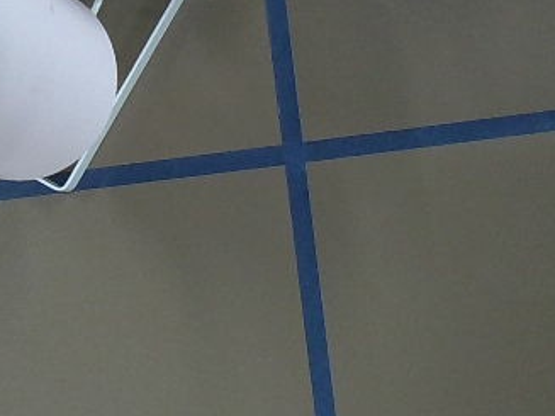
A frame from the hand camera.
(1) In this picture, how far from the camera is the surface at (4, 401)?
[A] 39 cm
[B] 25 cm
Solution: A
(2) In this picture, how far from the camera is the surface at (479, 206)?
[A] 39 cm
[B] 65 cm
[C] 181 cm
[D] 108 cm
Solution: A
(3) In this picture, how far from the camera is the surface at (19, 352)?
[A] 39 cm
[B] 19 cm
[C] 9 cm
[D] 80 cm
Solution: A
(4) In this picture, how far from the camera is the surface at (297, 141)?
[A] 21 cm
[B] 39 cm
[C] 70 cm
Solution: B
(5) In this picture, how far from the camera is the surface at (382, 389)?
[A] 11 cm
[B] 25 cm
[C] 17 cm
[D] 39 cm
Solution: D
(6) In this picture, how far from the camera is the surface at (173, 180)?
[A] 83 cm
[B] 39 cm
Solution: B
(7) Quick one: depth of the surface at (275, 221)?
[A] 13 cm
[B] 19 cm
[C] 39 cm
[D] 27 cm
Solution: C
